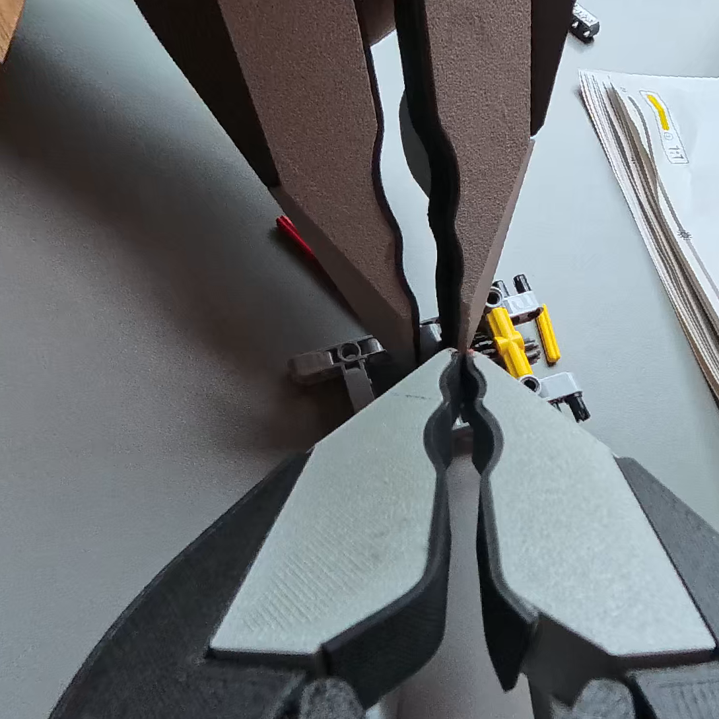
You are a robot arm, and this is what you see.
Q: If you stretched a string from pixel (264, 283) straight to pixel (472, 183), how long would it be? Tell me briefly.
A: The Euclidean distance from pixel (264, 283) to pixel (472, 183) measures 9.3 centimeters.
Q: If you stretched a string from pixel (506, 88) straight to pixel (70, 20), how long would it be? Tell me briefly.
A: The Euclidean distance from pixel (506, 88) to pixel (70, 20) measures 21.7 centimeters.
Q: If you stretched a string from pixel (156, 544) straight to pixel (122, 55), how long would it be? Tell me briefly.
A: The Euclidean distance from pixel (156, 544) to pixel (122, 55) measures 20.3 centimeters.
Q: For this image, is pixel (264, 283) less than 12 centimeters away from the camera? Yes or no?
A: no
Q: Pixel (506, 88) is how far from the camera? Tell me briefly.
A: Relative to the camera, pixel (506, 88) sits at a depth of 12.3 centimeters.
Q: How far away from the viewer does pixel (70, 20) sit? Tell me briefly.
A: Pixel (70, 20) sits 26.3 centimeters from the camera.
